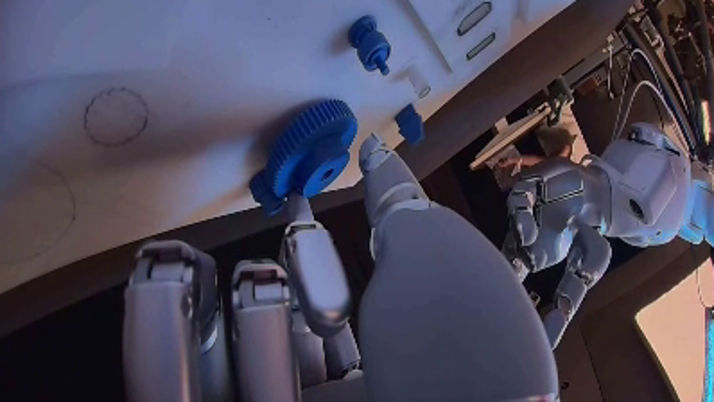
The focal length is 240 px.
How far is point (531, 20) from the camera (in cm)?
13.4
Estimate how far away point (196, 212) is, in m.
0.136
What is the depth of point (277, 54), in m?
0.080
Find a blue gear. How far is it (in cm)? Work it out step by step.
Location: (313, 148)
Edge pixels: (260, 202), (350, 112)
Size in pixels = sqrt((350 - 260)^2 + (202 - 112)^2) = 127 px
Actual size: about 7.4 cm
Depth = focal length * actual size / size in pixels = 240 * 7.4 / 127 = 14.0 cm
